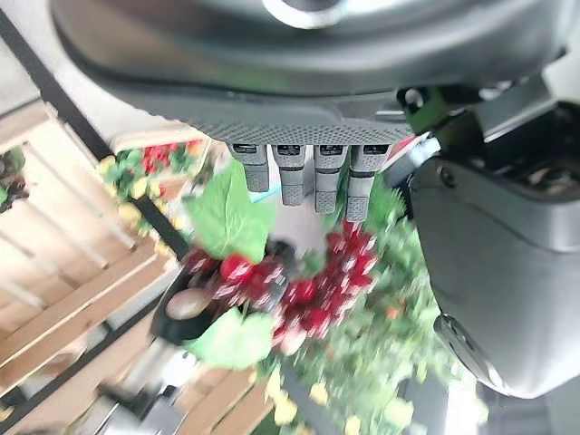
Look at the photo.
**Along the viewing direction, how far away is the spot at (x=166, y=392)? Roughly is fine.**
I'd say 10in.

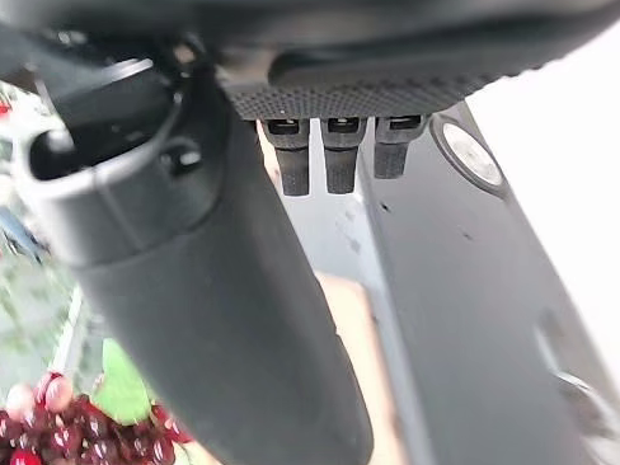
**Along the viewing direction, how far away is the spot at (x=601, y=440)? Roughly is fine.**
I'd say 17in.

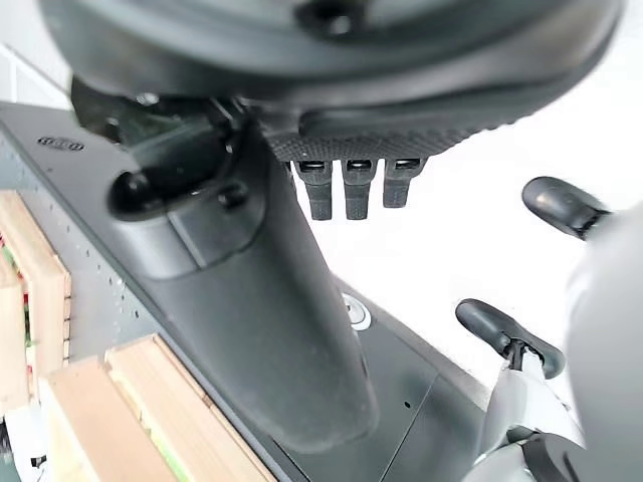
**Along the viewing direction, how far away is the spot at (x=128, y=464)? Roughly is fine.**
I'd say 13in.

